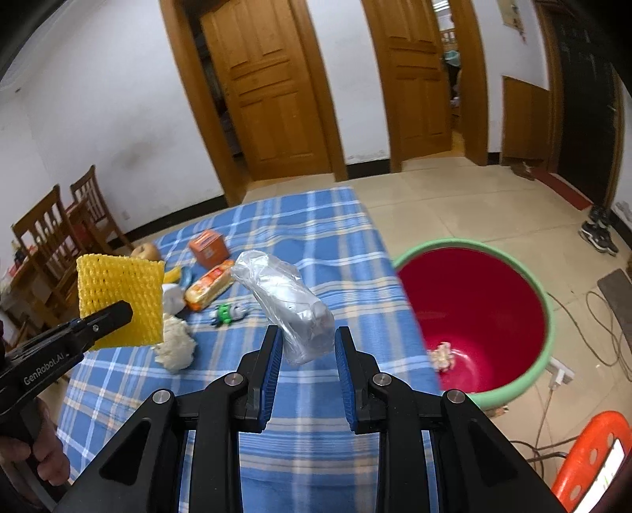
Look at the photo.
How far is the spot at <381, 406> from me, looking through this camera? Depth: 6.7 cm.
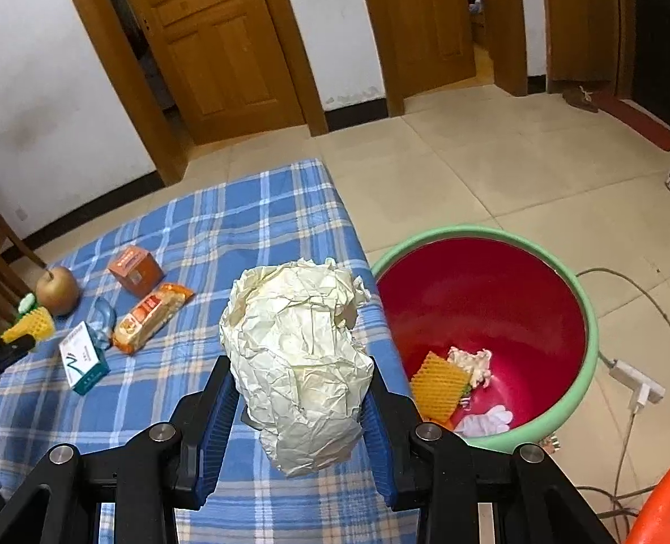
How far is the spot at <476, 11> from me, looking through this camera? Depth: 230.6 cm.
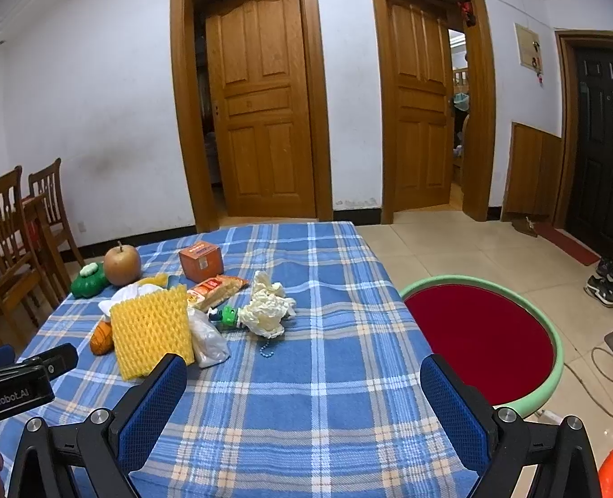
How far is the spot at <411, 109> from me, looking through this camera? Depth: 189.3 cm.
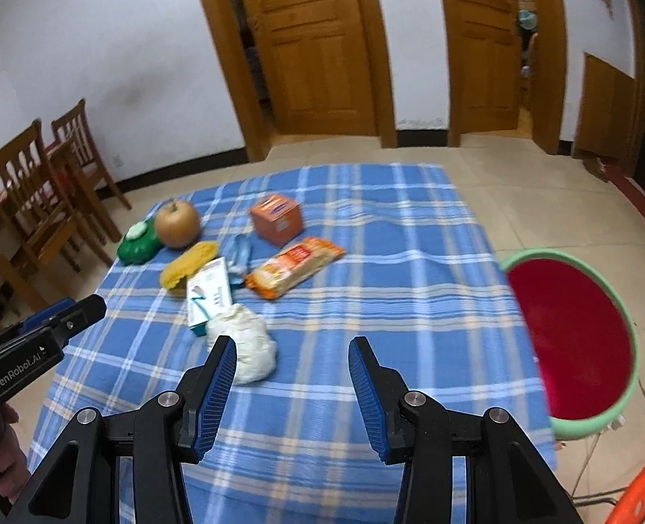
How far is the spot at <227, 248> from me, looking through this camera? Depth: 36.8 cm.
